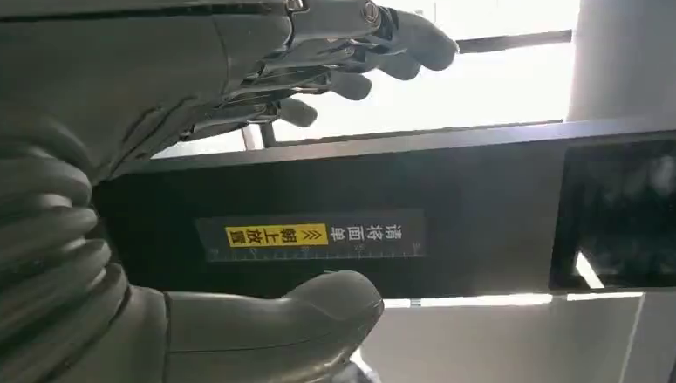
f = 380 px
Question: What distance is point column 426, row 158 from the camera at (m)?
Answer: 0.270 metres.

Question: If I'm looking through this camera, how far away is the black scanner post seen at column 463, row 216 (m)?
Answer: 0.285 metres.

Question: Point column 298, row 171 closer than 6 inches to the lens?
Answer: Nope.

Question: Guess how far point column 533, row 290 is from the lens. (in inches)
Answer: 12.0 inches.

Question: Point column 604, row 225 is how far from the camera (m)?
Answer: 0.272 metres.

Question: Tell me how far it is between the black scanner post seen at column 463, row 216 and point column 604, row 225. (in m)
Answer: 0.105 metres.

